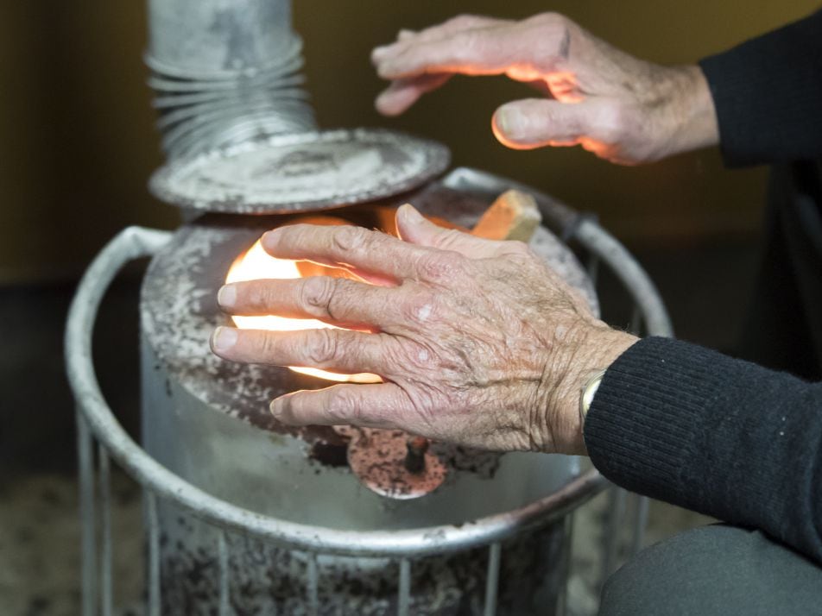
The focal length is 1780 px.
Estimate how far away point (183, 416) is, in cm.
90.0
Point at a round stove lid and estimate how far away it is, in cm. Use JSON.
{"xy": [300, 171], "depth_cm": 98.7}
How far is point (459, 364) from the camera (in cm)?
81.8
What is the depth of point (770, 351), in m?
1.20
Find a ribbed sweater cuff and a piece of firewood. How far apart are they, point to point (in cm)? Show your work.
Ribbed sweater cuff: at (649, 415), depth ≈ 79.4 cm
Piece of firewood: at (509, 217), depth ≈ 93.7 cm
Difference across the image ≈ 10.9 cm
Depth difference = 93.7 − 79.4 = 14.3 cm
Straight-line distance = √(difference across the image² + depth difference²) = √(10.9² + 14.3²) = 18.0 cm
